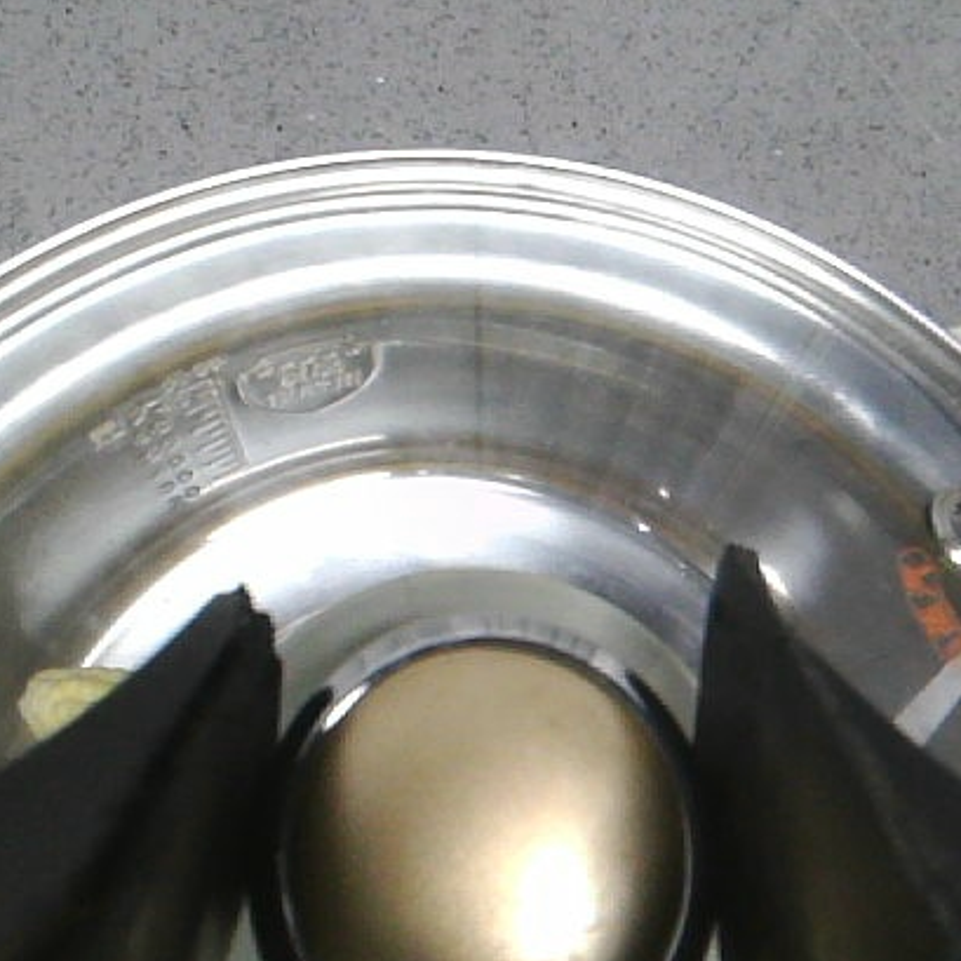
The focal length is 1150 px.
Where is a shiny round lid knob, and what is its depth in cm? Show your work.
Pixel: (478, 832)
Endpoints: (279, 872), (692, 806)
Size in the image = √((692 - 279)² + (872 - 806)²) = 418 px
Real size ≈ 3.8 cm
Distance = focal length × real size / size in the image = 1150 × 3.8 / 418 = 10.5 cm
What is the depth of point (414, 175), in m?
0.205
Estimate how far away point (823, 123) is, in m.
0.401
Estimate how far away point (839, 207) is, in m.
0.387
